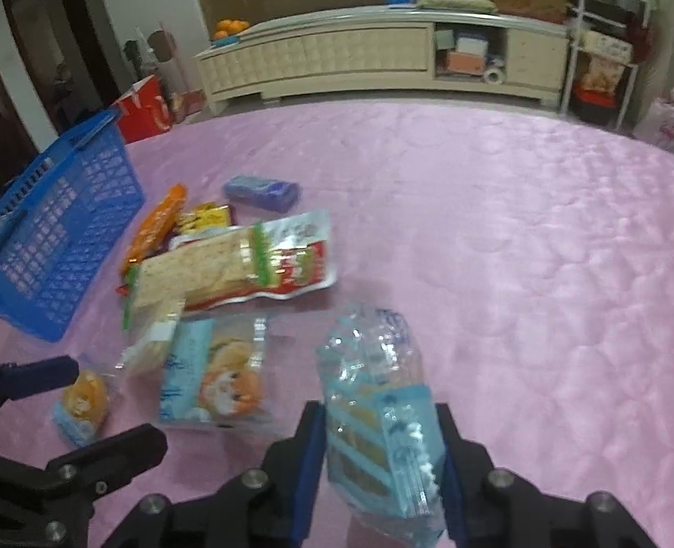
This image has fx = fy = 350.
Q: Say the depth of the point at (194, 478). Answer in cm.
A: ~17.5 cm
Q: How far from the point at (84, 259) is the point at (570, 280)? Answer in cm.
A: ~44.8 cm
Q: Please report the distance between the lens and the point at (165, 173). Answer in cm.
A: ~42.9 cm
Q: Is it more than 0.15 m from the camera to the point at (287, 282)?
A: yep
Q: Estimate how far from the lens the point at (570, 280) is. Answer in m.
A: ~0.219 m
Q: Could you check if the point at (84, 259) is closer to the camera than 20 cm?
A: nope
